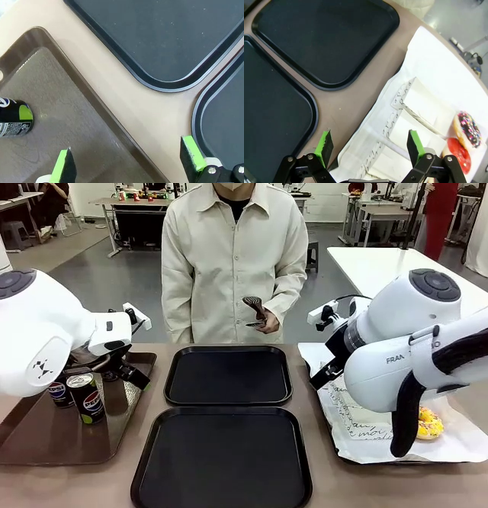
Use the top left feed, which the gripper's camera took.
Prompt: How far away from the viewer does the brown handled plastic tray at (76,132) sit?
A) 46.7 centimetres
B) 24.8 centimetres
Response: B

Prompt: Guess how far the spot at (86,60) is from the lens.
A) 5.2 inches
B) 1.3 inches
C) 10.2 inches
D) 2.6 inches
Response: C

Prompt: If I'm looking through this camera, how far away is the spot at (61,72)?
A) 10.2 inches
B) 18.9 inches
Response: A

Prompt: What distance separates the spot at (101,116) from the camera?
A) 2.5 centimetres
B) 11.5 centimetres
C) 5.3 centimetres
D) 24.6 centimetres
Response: D

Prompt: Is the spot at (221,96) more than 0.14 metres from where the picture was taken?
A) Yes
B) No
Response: A

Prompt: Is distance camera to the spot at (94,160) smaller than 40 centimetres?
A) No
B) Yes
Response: B

